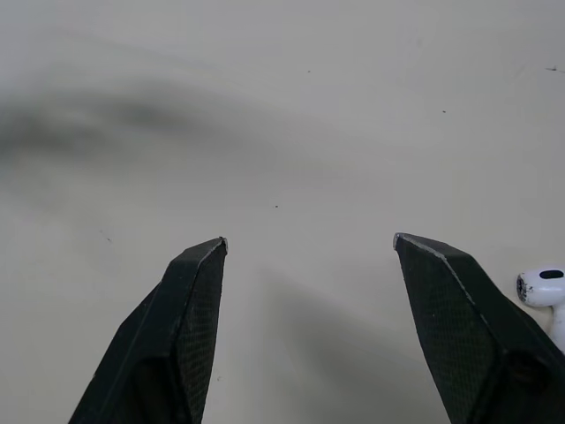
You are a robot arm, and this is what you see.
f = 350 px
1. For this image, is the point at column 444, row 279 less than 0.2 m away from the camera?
yep
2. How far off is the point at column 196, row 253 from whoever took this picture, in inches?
around 3.2 in
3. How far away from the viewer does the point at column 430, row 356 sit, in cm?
around 8.0 cm
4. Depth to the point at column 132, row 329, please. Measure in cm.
around 6.3 cm
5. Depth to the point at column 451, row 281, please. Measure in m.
around 0.070 m
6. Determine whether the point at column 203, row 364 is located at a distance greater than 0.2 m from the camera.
nope
